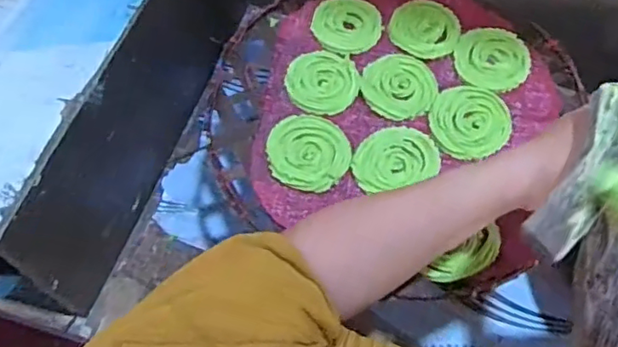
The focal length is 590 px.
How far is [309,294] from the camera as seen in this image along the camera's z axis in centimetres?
37.8

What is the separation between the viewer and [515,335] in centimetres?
68.4

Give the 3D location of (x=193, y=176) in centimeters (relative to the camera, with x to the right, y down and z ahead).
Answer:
(-15.2, 0.4, 79.5)

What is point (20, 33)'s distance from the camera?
2.017 feet

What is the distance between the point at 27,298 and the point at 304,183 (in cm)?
39.7

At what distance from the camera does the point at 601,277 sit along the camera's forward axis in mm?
419

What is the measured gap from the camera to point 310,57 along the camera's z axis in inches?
24.71

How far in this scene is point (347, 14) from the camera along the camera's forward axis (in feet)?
2.15

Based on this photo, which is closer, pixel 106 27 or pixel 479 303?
pixel 106 27

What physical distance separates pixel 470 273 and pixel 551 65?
25.6cm

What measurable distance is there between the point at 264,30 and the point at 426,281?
0.33 m

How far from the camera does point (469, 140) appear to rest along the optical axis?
0.58 m

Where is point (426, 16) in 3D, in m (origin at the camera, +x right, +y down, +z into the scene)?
(0.131, -0.175, 0.644)

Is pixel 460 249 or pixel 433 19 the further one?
pixel 433 19

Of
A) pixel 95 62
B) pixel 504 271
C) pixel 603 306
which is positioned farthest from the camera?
pixel 95 62

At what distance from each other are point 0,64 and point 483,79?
0.49 metres

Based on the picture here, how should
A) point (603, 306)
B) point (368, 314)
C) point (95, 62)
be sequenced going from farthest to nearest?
point (368, 314)
point (95, 62)
point (603, 306)

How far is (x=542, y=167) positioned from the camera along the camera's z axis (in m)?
0.39

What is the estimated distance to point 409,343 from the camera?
70.9 cm

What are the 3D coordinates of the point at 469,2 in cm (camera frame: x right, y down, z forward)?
(18.9, -20.1, 67.6)

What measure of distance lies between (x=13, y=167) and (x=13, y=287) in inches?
9.92

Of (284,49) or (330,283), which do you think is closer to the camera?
(330,283)

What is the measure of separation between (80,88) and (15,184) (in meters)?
0.11
